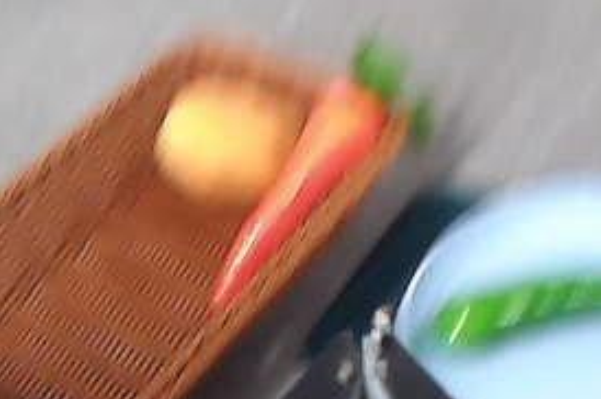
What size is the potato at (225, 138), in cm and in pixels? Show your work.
Real size ~ 8.2 cm
Opposite edges: (195, 199), (253, 83)
Size in pixels = sqrt((253 - 195)**2 + (199 - 83)**2) = 130 px
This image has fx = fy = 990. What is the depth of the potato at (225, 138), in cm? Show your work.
Depth = focal length * real size / size in pixels = 990 * 8.2 / 130 = 62.4 cm
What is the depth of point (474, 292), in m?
0.527
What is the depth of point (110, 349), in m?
0.552
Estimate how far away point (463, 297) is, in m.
0.522
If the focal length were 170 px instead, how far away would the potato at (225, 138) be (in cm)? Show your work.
Depth = focal length * real size / size in pixels = 170 * 8.2 / 130 = 10.7 cm
